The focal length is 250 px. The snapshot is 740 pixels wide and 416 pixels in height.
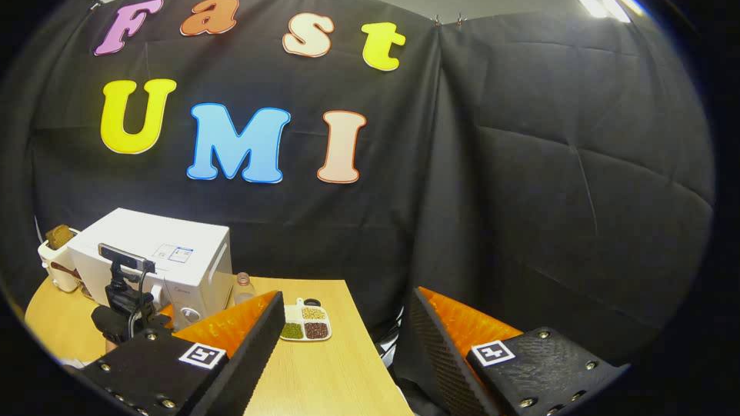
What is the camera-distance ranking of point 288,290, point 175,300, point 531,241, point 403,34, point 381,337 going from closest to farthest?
point 175,300 → point 531,241 → point 288,290 → point 403,34 → point 381,337

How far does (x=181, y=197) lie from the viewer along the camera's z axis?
651 mm

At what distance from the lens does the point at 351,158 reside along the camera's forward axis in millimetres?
852

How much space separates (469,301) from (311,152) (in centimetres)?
82.0

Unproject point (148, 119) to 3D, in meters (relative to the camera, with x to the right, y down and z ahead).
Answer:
(-0.733, -0.323, 0.517)

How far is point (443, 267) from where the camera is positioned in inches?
32.64

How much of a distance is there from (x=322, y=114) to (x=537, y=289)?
3.110 feet

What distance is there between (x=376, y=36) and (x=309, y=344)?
1258 millimetres

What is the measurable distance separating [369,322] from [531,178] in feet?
3.135

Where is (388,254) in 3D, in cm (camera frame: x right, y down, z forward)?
(7.5, 21.6, 98.6)

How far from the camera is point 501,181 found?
0.710 metres

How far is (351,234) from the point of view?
0.917 meters

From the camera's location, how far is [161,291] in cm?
33.5

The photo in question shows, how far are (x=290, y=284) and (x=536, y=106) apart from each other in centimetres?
105.4

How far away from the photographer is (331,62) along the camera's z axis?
74.6cm

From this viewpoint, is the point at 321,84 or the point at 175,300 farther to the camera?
the point at 321,84

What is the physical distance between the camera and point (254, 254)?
79.5 centimetres

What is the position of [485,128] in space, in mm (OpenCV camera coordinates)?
(411, -308, 760)

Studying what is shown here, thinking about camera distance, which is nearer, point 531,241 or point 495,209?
point 531,241

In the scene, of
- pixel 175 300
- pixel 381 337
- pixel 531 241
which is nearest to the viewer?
pixel 175 300

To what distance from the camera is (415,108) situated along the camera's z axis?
90.8cm

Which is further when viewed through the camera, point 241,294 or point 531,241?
point 531,241
